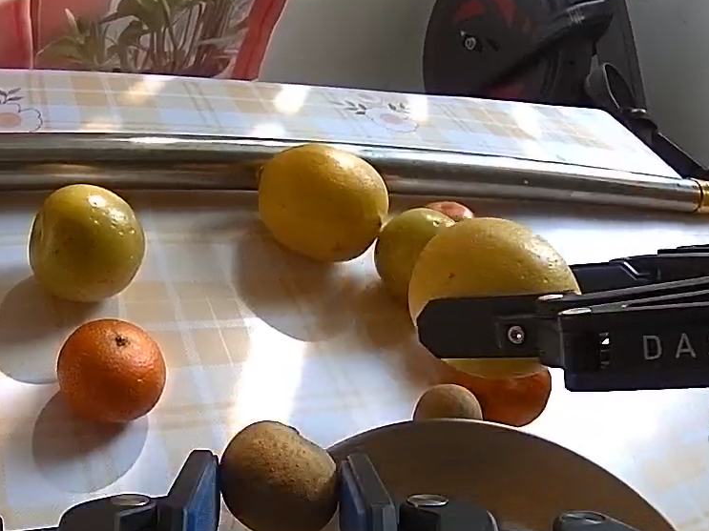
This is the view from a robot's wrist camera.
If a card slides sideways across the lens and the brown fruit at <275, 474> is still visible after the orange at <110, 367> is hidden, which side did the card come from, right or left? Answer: Left
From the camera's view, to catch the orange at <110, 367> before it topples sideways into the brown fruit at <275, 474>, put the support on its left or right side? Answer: Right
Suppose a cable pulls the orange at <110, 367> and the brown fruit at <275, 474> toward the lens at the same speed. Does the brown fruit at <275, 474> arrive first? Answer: Yes
